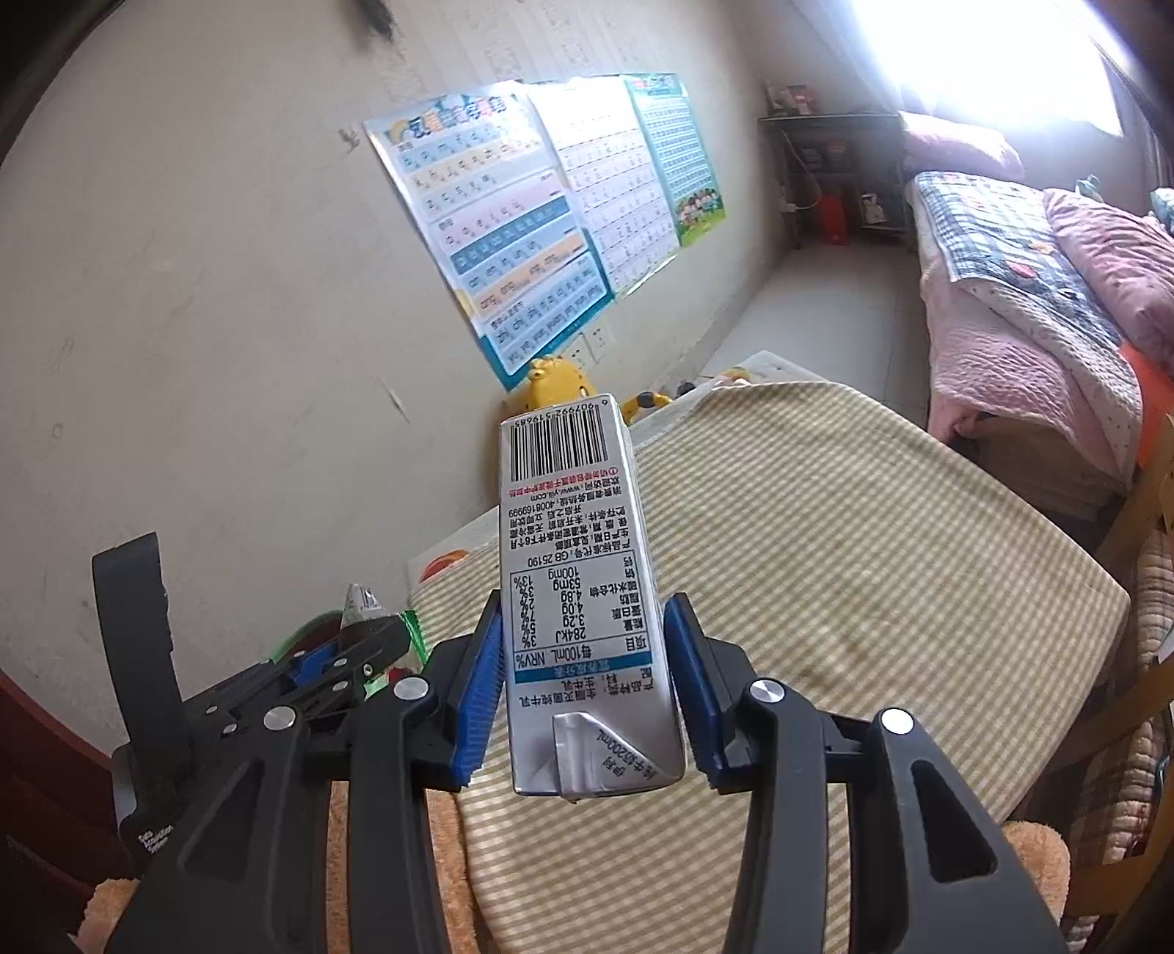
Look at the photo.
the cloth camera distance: 30.4 cm
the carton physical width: 3.9 cm
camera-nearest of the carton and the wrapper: The carton
